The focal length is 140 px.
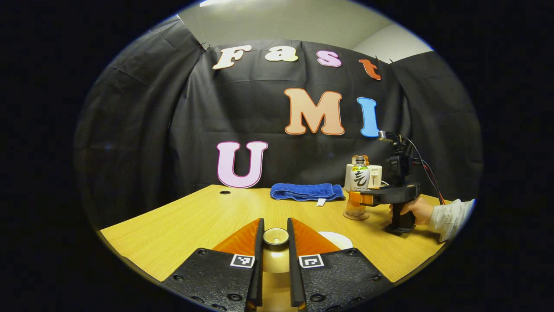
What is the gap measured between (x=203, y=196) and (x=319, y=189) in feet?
1.766

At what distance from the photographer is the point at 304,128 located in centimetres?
76.6

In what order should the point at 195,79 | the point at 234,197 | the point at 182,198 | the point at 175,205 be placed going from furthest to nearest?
the point at 195,79, the point at 234,197, the point at 182,198, the point at 175,205

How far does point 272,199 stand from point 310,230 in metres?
0.461

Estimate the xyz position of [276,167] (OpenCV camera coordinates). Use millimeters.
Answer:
(-2, 56, 779)

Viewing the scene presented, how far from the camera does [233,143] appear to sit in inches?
30.43

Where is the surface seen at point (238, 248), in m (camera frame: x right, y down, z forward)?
(-0.030, 0.080, 0.085)

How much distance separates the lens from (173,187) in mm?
678

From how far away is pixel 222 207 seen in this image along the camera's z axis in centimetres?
42.5

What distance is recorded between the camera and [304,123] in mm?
770

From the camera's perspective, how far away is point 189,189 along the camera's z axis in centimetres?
74.1

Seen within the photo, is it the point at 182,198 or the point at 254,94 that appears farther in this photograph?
the point at 254,94

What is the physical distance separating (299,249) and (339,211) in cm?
39.4

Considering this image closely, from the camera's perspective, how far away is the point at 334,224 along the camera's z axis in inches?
12.34

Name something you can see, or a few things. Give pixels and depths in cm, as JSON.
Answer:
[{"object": "coaster", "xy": [355, 215], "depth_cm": 32.9}, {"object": "open white teacup", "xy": [276, 237], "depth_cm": 11.6}, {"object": "wooden table", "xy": [191, 220], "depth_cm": 28.5}, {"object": "folded blue towel", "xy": [307, 192], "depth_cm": 59.0}]

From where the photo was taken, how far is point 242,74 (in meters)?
0.764

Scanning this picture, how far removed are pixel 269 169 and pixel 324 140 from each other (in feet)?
1.213

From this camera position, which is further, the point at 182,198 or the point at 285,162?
the point at 285,162
